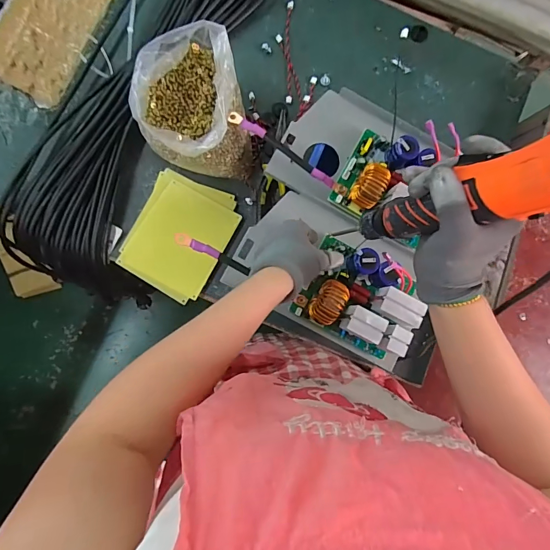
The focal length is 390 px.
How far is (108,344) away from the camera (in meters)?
1.300

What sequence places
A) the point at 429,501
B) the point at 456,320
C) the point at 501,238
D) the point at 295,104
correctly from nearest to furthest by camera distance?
the point at 429,501 < the point at 501,238 < the point at 456,320 < the point at 295,104

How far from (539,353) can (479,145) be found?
1.492ft

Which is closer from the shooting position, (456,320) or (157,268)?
(456,320)

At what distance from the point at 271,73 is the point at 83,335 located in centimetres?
105.4

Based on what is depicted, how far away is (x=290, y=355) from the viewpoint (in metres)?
0.474

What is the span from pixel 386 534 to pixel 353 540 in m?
0.016

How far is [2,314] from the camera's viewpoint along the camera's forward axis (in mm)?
1281

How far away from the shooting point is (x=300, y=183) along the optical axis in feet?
1.824

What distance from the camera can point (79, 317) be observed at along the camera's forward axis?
129.4 centimetres

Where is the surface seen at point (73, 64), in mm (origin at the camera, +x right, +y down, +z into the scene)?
(-320, -333, 614)

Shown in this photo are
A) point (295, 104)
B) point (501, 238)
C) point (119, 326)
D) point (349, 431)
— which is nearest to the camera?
point (349, 431)

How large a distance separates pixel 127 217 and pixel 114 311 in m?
0.790

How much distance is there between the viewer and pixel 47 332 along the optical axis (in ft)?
4.214

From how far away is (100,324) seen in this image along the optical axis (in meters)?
1.292

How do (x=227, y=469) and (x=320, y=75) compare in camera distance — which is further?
(x=320, y=75)

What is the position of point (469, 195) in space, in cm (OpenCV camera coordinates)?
(14.8, -6.0, 29.3)

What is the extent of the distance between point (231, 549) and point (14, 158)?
64.9cm

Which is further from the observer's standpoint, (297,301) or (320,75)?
(320,75)

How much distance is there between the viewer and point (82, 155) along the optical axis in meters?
0.592

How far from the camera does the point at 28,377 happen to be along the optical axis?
124.7 centimetres

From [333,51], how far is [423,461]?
670mm

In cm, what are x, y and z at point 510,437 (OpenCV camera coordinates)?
(19.9, 13.8, 32.7)
